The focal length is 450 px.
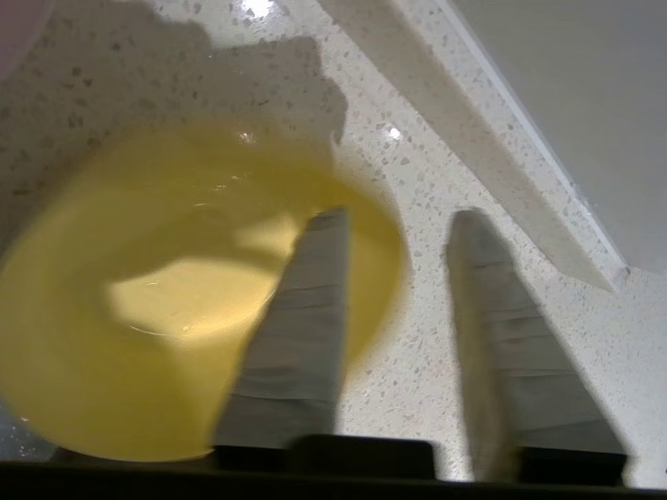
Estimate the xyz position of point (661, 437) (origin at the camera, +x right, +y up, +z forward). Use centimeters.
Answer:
(37.8, -21.6, 49.0)

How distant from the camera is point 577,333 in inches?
13.14

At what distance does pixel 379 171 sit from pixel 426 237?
0.046 meters

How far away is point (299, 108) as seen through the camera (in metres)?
0.195

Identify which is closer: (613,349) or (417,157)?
(417,157)

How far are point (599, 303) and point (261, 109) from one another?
29.7 cm

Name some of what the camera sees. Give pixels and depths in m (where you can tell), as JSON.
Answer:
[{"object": "speckled counter", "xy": [422, 360], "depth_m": 0.265}, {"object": "yellow bowl", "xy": [171, 291]}]

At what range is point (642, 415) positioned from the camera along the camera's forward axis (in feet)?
1.456

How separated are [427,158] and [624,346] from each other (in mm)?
291

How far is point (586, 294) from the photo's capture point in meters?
0.323

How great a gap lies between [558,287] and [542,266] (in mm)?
29

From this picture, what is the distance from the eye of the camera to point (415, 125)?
218 mm

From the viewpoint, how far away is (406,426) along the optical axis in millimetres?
277

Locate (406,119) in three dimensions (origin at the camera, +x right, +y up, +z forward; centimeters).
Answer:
(3.6, 6.3, 21.5)

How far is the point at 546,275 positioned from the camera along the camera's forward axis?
29.4 cm

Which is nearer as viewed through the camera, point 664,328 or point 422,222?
point 422,222

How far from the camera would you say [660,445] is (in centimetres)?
49.5
